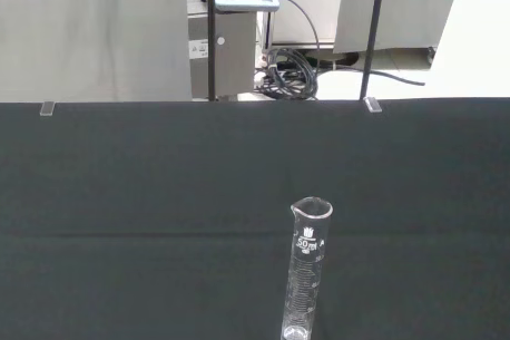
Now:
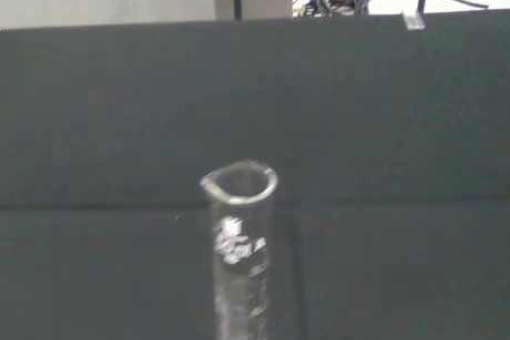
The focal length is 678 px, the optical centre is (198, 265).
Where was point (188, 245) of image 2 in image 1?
[232, 261]
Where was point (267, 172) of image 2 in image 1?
[328, 203]
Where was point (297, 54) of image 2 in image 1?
[291, 127]
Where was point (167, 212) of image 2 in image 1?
[213, 238]
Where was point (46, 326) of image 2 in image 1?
[142, 313]
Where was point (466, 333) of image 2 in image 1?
[426, 316]
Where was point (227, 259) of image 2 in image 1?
[303, 251]
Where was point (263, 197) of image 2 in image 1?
[326, 216]
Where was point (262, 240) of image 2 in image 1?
[322, 241]
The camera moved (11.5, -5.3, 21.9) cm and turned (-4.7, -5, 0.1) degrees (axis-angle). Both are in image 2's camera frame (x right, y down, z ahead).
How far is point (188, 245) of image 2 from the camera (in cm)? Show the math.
Same point in image 1: (232, 261)
Lens distortion: small
With the camera's turn undone = (232, 261) rotated by (4.7, 5, -0.1) degrees = (292, 205)
Disparity in x = 292 - 188 = 104 px
Pixels from centre = 292 - 198 = 94 px
Depth = (focal length * move right - pixels from centre * move ahead) / disparity = (678 * 11.5 - 94 * 21.9) / 104 = (7797 - 2058.6) / 104 = 5738.4 / 104 = 55.2 cm
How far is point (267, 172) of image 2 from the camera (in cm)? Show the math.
Same point in image 1: (328, 203)
Lens distortion: small
With the camera's turn undone = (328, 203) rotated by (4.7, 5, -0.1) degrees = (392, 144)
Disparity in x = 392 - 267 = 125 px
Pixels from centre = 392 - 198 = 194 px
Depth = (focal length * move right - pixels from centre * move ahead) / disparity = (678 * 11.5 - 194 * 21.9) / 125 = (7797 - 4248.6) / 125 = 3548.4 / 125 = 28.4 cm
